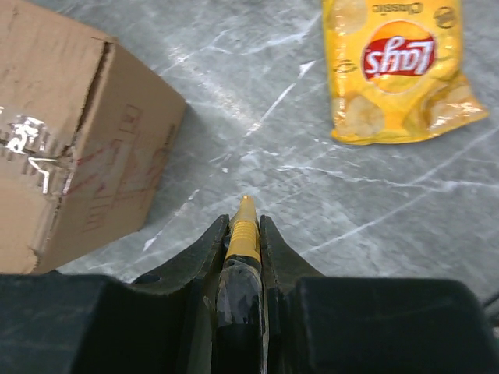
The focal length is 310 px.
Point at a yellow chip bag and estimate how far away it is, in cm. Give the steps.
Pixel: (401, 89)
Opposite edges: (329, 74), (460, 64)
Apparent span = sqrt((460 - 329)^2 + (74 - 64)^2) = 131 px
Physical span: about 15.2 cm
Depth = focal length * physical span / apparent span = 310 * 15.2 / 131 = 36.0 cm
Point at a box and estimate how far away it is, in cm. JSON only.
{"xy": [90, 120], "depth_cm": 21.1}
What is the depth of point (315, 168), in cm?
38.7
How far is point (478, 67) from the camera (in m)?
0.37
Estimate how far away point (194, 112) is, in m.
0.39
